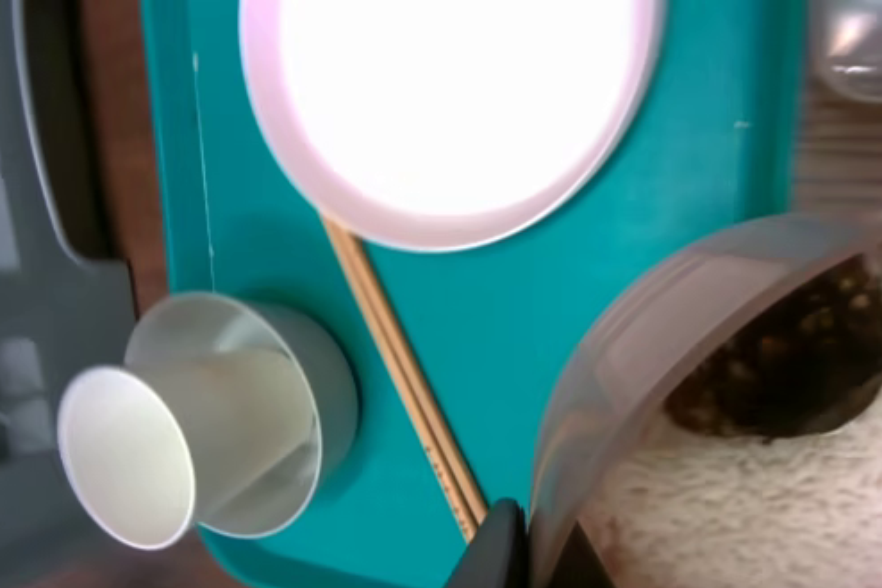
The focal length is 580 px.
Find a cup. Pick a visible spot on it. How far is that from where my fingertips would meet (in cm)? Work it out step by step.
Where the fingertips would meet: pixel (527, 532), depth ≈ 9.5 cm
Cup: pixel (179, 428), depth ≈ 22.0 cm
Ahead = object depth - fingertip depth = 22.0 - 9.5 = 12.5 cm
Right of the fingertips ≈ -13.3 cm
Down from the fingertips ≈ 0.7 cm
Total distance = √(ahead² + right² + down²) = √(12.5² + (-13.3)² + 0.7²) = 18.3 cm
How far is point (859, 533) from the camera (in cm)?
11.6
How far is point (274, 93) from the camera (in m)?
0.267
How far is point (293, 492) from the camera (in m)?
0.282
